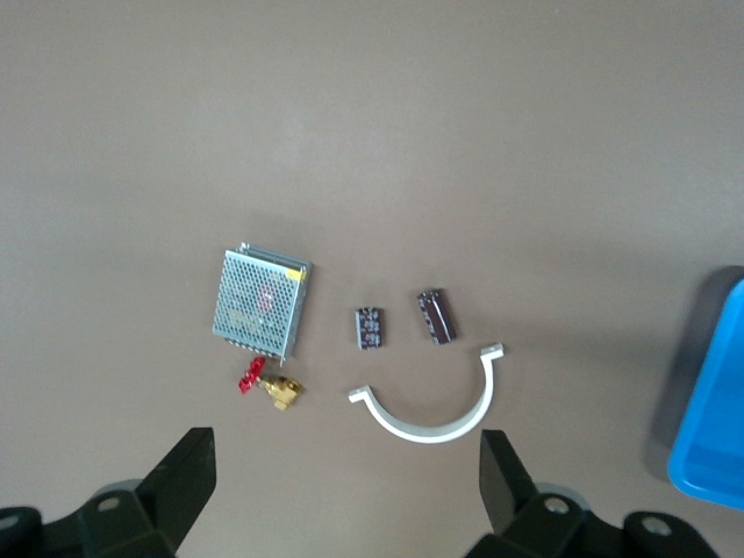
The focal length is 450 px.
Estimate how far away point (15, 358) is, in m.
0.683
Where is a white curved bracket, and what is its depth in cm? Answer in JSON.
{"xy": [424, 435], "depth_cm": 56.3}
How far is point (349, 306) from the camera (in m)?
0.569
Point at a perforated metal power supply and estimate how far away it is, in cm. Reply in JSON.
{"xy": [264, 281], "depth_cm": 54.4}
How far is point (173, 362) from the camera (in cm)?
63.3
